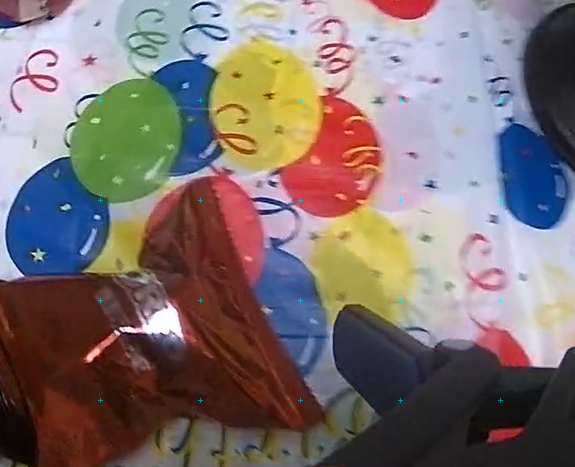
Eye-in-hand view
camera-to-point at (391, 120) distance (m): 0.239
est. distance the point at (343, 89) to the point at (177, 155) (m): 0.073
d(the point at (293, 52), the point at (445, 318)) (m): 0.124
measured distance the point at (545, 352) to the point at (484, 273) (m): 0.041
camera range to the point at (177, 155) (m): 0.227
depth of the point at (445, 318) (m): 0.217
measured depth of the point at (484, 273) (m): 0.223
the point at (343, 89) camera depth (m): 0.242
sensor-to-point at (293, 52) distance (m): 0.245
